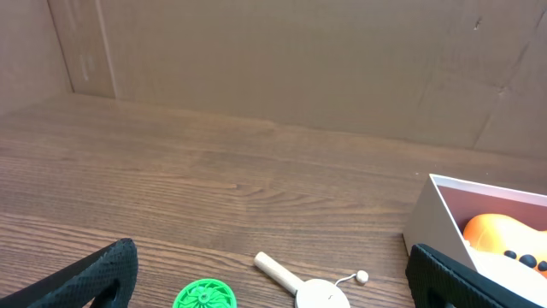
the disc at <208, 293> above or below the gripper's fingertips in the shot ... below
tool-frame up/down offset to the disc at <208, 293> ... 135 millimetres down
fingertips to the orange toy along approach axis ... 143 millimetres
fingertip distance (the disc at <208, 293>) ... 170 millimetres
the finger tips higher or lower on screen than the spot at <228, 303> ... higher
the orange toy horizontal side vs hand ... right
